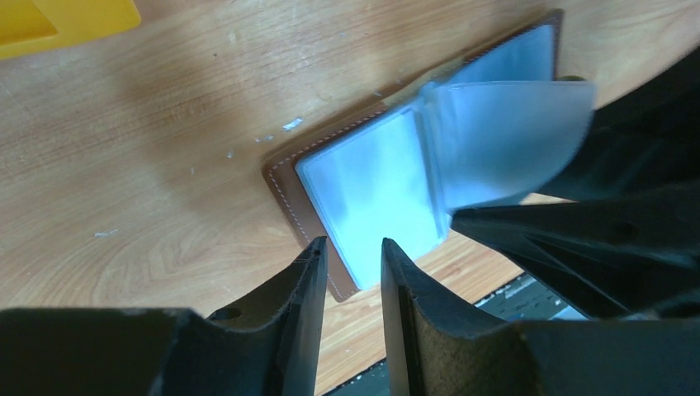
the yellow bin at (44, 25) sideways correction (mm; use signs: + is left):
+59
